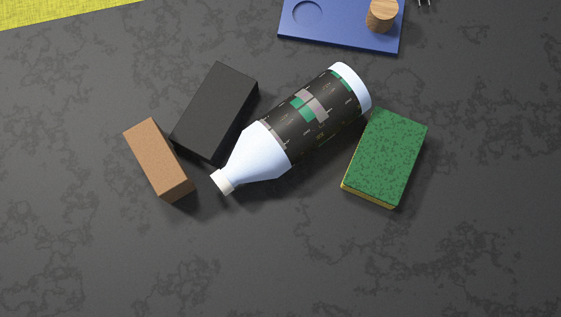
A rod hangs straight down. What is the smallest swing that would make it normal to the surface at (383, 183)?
0°

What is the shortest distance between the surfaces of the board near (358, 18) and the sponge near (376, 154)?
0.08 m

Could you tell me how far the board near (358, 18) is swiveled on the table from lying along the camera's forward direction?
78°

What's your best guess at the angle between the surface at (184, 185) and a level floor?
89°

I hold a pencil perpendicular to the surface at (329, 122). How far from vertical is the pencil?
44°

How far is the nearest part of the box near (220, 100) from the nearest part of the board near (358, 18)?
0.08 m

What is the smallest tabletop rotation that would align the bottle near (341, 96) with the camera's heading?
54°

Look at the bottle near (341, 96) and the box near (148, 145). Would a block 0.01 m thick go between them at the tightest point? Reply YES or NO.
YES

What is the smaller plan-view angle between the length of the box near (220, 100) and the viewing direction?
30°

